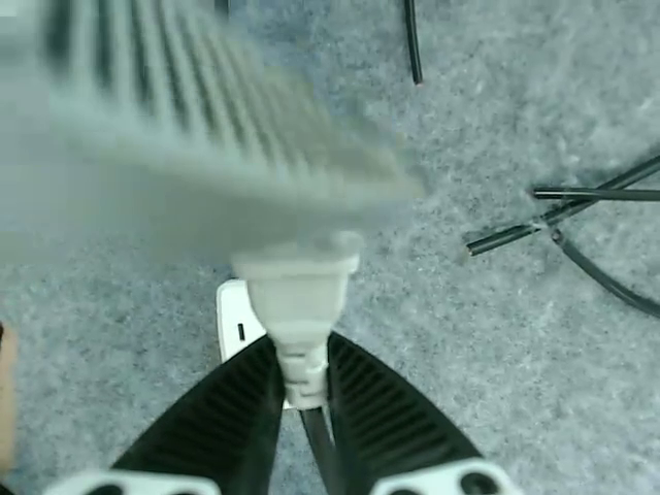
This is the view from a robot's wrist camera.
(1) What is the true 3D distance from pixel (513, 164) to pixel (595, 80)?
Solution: 4.5 centimeters.
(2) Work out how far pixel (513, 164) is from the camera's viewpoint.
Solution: 18.2 centimeters.
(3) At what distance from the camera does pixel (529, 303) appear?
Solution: 18.9 centimeters.
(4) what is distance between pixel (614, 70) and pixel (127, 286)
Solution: 20.7 centimeters.
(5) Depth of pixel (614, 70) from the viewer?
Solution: 18.1 centimeters.
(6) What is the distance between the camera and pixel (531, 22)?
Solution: 17.8 centimeters.
